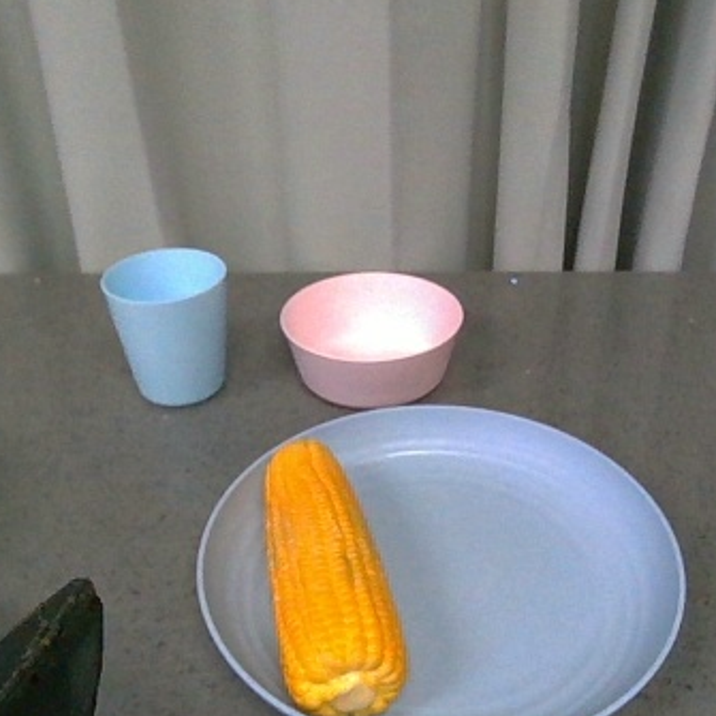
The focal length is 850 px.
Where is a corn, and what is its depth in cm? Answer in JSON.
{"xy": [345, 665], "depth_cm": 32.8}
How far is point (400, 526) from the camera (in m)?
0.443
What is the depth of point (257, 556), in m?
0.412
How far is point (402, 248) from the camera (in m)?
0.706
